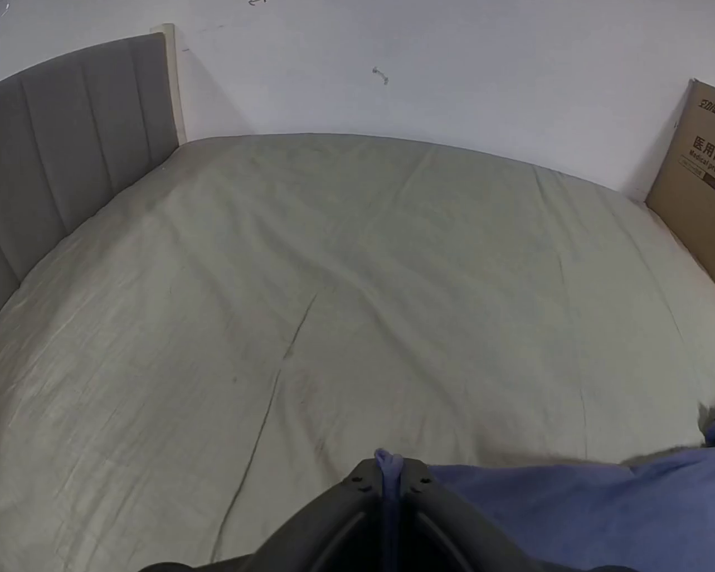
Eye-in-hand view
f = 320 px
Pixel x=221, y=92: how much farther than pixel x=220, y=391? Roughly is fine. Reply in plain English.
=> I'd say 530 mm.
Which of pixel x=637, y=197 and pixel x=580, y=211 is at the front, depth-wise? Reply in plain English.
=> Pixel x=580, y=211 is closer to the camera.
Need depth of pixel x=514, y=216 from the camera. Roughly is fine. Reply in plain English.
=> Its depth is about 486 mm.
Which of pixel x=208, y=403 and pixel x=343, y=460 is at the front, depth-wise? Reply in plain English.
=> I'd say pixel x=343, y=460.
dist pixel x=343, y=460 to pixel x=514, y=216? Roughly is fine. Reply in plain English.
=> I get 467 mm.
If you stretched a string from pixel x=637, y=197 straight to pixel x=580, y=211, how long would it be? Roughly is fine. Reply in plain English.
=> It comes to 528 mm.
